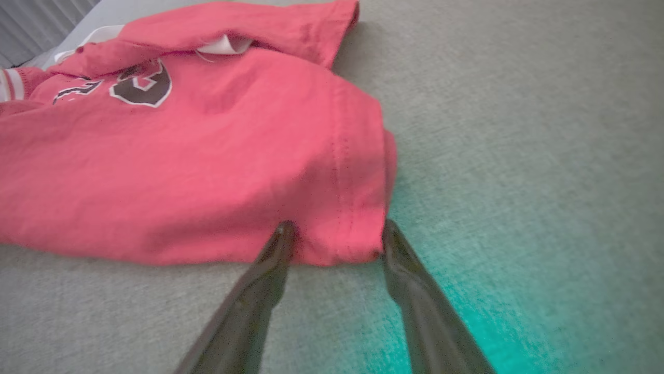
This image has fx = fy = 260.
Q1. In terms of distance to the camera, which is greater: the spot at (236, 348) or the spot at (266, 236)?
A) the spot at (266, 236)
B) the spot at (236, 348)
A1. A) the spot at (266, 236)

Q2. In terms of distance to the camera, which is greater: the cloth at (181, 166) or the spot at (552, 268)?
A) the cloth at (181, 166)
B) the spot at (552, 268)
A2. A) the cloth at (181, 166)

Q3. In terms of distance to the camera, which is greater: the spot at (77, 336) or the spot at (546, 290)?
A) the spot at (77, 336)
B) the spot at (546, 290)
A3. A) the spot at (77, 336)

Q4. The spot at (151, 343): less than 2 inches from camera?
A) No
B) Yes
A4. A) No

